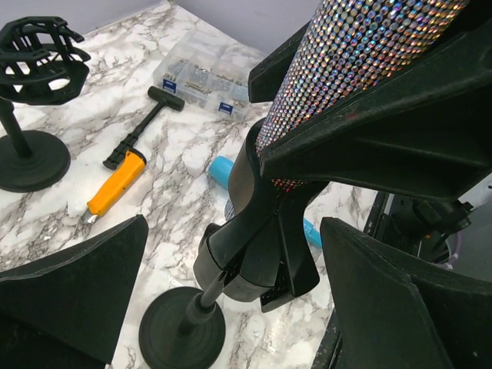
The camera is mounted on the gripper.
**Question:** quick one: does the teal microphone move right or left to get to the orange handle? Format: JSON
**Answer:** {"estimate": "left"}

**Question:** Moving 32 cm along the pointing direction, do the gripper's fingertips undershoot the orange handle? Format: JSON
**Answer:** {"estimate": false}

**Question:** Advancing 20 cm: do the gripper fingertips stop short of the teal microphone? Format: JSON
**Answer:** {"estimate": true}

